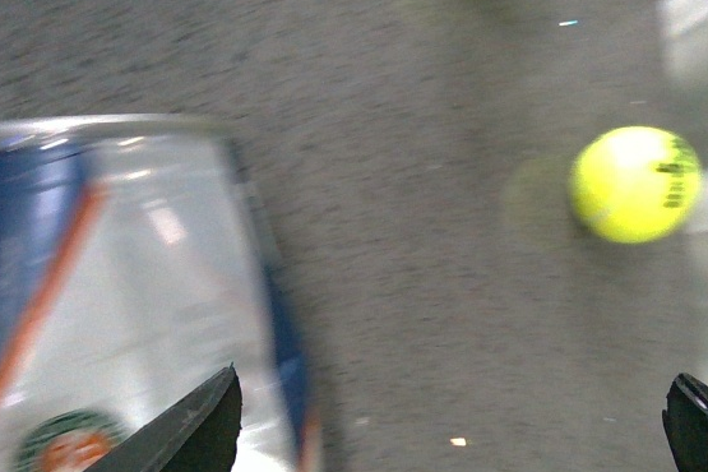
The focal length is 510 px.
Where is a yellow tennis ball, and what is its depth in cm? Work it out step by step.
Location: (637, 179)
Endpoints: (635, 126), (635, 243)
Size in the image = 243 − 126 = 117 px
Real size ≈ 6.7 cm
Distance from the camera = focal length × real size ÷ size in the image = 510 × 6.7 ÷ 117 = 29.2 cm
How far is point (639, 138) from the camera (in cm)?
28.4
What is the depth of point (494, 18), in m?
0.31
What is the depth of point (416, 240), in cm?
26.8
